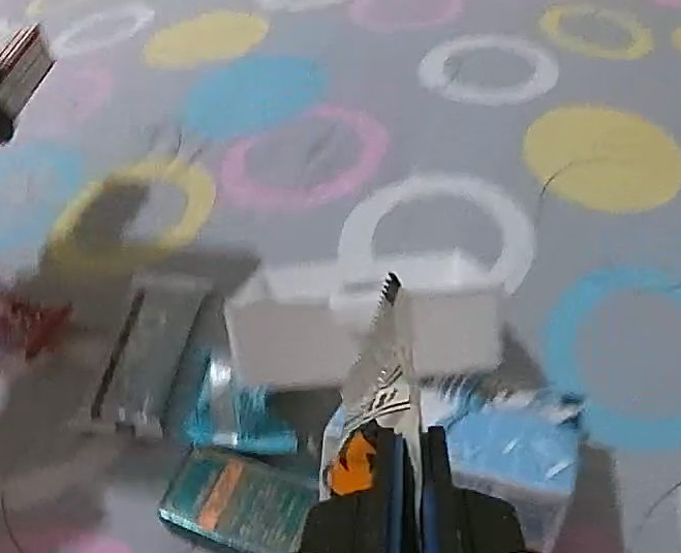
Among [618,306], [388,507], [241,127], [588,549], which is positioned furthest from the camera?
[241,127]

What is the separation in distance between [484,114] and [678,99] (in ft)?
0.512

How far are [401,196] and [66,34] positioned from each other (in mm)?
437

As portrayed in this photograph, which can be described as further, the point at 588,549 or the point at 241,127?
the point at 241,127

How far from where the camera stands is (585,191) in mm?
354

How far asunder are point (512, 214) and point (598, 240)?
0.167 ft

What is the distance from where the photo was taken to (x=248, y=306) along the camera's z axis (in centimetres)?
21.2

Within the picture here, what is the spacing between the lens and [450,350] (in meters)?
0.214

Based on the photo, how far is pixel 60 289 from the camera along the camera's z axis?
0.336 metres

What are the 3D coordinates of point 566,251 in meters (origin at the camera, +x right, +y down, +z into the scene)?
(0.120, -0.014, 0.324)

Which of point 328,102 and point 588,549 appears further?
point 328,102

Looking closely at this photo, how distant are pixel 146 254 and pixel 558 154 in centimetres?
25.6

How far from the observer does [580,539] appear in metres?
0.218

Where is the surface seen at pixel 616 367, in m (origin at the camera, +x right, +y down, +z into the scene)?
(0.126, 0.042, 0.272)

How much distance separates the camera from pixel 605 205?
1.131 ft

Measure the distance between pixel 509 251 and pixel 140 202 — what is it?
224mm

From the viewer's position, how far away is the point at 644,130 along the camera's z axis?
0.392 metres

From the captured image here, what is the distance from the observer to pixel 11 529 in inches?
9.35

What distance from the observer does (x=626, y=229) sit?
13.01 inches

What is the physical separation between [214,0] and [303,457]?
0.501 m

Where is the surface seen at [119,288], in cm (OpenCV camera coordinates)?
(-12.1, 0.6, 33.3)

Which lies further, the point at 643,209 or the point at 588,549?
the point at 643,209

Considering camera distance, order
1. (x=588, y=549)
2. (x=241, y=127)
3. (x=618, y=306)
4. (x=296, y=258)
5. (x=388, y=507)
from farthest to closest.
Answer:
1. (x=241, y=127)
2. (x=296, y=258)
3. (x=618, y=306)
4. (x=588, y=549)
5. (x=388, y=507)
